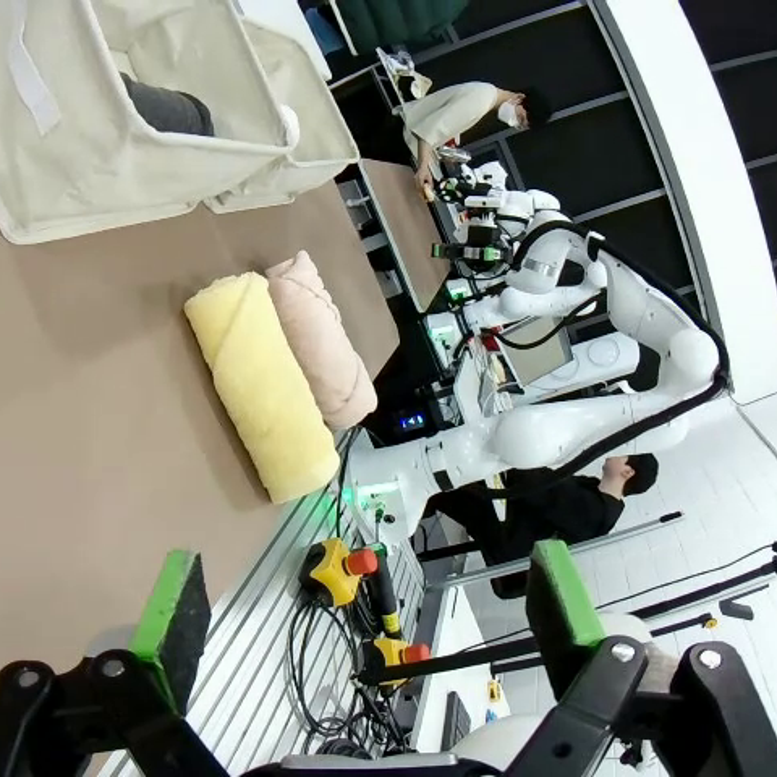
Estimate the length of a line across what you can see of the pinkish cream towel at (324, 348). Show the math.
Actual size ≈ 21.2 cm
Endpoints: (284, 260), (358, 422)
Size in the image = √((358 - 284)² + (422 - 260)²) = 178 px
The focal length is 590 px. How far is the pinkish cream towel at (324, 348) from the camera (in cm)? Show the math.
Distance from the camera = focal length × actual size / size in the image = 590 × 21.2 / 178 = 70.3 cm
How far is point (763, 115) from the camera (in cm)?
332.8
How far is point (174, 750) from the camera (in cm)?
7.6
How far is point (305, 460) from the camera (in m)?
0.53
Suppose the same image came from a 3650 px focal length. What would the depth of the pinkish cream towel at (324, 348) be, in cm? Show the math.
Distance from the camera = focal length × actual size / size in the image = 3650 × 21.2 / 178 = 434.7 cm
